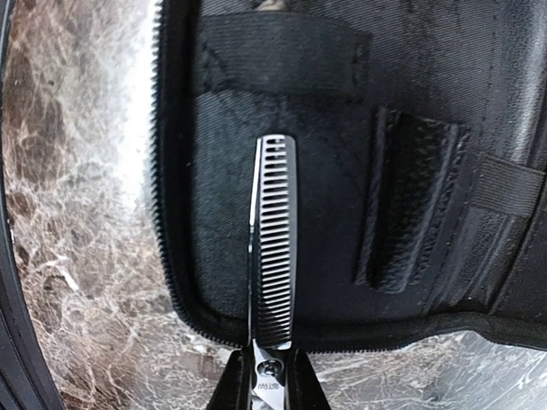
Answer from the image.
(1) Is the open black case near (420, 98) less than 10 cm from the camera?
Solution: yes
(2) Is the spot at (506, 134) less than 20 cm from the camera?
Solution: yes
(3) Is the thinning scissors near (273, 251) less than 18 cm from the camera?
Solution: yes
